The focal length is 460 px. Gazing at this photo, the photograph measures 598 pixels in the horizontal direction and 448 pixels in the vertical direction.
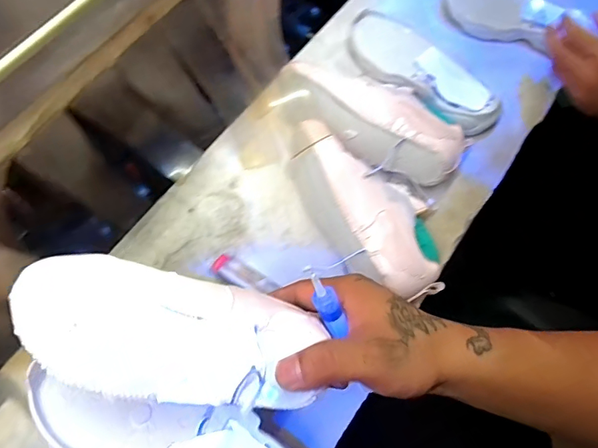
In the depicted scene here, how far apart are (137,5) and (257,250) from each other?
0.848 ft

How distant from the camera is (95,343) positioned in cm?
29.8

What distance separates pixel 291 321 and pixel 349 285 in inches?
2.14

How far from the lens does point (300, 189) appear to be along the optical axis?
507mm

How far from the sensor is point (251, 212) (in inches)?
20.09

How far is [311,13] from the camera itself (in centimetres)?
65.1

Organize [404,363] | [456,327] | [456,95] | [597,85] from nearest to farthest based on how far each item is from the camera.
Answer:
[404,363], [456,327], [597,85], [456,95]

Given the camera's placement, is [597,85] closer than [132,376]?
No

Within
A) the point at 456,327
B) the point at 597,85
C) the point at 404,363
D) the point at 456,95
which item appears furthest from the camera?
the point at 456,95

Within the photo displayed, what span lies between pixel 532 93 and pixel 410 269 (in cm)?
31.0

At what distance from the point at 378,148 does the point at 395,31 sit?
0.194m

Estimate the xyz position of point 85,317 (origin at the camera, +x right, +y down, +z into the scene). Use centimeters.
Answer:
(-13.5, 5.9, 30.0)

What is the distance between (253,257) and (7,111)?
0.256m

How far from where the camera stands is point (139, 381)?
29.5 cm

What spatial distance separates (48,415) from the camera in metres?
0.347

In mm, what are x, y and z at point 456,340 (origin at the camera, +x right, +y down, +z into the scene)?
(109, 80, 317)

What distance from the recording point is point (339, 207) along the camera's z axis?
0.441m

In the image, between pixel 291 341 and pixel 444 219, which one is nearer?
pixel 291 341

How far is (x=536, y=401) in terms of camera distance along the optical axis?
32.5 centimetres

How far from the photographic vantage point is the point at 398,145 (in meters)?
0.472

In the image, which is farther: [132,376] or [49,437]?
[49,437]

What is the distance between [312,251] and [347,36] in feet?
0.937

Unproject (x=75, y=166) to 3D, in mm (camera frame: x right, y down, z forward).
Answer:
(-212, -55, 441)
